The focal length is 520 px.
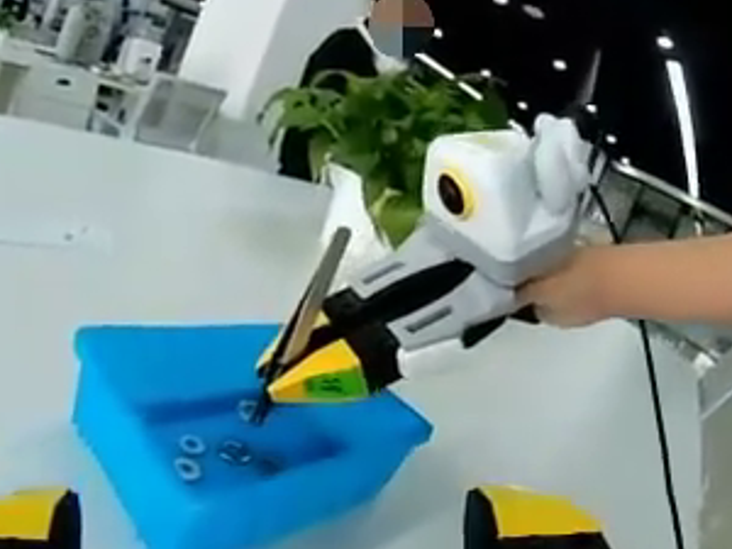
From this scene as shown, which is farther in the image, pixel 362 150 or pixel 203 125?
pixel 203 125

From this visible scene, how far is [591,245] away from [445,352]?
11.6 cm

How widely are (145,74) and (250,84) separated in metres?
0.75

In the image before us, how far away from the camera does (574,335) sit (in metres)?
1.02

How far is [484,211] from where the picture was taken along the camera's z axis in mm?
246

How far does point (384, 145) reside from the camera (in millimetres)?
694

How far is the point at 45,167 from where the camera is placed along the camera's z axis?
0.60m

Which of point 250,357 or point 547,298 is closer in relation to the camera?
point 547,298

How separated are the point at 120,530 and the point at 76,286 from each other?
0.24 meters

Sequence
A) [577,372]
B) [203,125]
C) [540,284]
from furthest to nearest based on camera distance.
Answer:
[203,125], [577,372], [540,284]

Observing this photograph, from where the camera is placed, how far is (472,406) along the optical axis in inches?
18.81

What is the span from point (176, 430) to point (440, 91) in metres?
0.65

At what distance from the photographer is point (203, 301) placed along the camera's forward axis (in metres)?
0.44

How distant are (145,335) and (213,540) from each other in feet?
0.39

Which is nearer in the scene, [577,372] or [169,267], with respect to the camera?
[169,267]

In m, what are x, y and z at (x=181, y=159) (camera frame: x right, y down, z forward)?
(-0.397, -0.253, 1.057)

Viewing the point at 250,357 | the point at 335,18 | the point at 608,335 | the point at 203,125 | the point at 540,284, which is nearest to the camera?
the point at 540,284

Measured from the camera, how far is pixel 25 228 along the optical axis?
405mm

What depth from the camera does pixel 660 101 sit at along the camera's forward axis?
4232 millimetres

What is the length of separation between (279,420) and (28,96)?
2.53 meters

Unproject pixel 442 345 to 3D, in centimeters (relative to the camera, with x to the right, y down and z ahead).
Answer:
(3.8, 3.5, 25.2)

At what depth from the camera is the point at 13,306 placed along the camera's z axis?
291 millimetres

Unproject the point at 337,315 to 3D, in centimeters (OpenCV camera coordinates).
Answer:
(-1.5, 2.3, 28.2)
